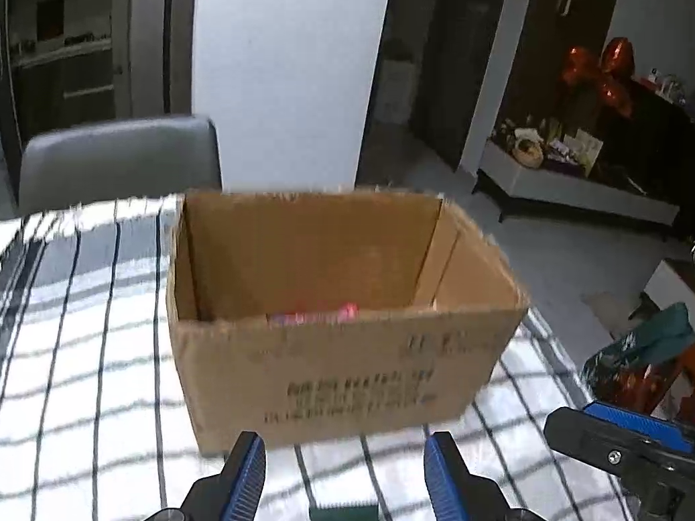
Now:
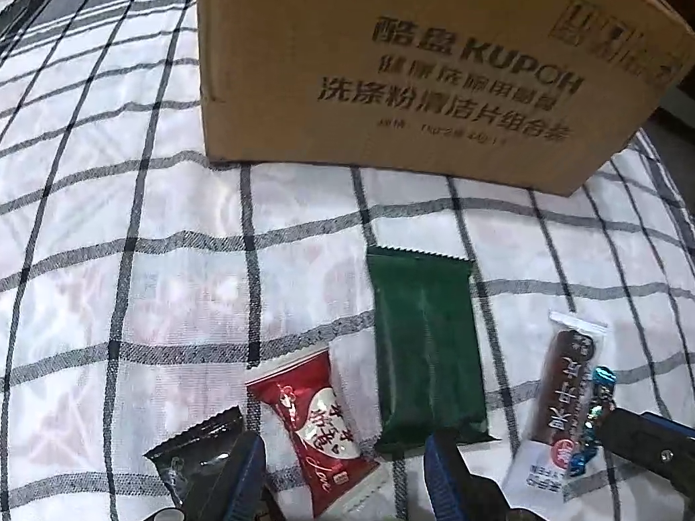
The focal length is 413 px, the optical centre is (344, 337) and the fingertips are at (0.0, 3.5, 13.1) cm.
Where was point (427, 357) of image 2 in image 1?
out of view
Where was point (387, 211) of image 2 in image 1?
[321, 476]
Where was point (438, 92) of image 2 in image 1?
[337, 406]
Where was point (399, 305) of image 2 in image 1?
out of view
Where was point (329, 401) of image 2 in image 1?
out of view
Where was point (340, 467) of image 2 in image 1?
out of view
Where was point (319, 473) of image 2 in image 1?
out of view
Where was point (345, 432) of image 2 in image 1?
out of view
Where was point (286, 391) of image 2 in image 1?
out of view
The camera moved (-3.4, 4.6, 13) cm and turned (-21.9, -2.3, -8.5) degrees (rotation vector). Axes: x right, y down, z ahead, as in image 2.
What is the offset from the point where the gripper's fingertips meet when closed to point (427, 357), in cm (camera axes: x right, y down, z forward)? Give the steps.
Same point in image 1: out of view, so can't triangulate
Depth ≈ 16.9 cm
Right of the camera = (x − centre x) × depth / focal length = (427 − 344) × 16.9 / 413 = 3.4 cm
Down from the camera = (y − centre y) × depth / focal length = (357 − 337) × 16.9 / 413 = 0.8 cm
Offset = (right, down, depth) − fingertips = (3.4, 0.8, 16.9) − (0.0, 3.5, 13.1) = (3.4, -2.7, 3.8) cm
Would the fingertips close on that exact spot? no
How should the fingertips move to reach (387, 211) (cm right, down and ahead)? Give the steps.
Same point in image 1: (321, 476)
Lens distortion: too large to triangulate
Depth ≈ 20.4 cm
Right of the camera ≈ 2.2 cm
Down from the camera ≈ -6.5 cm
Offset = (right, down, depth) − fingertips = (2.2, -6.5, 20.4) − (0.0, 3.5, 13.1) = (2.2, -10.0, 7.3) cm
Would the fingertips close on that exact spot? no
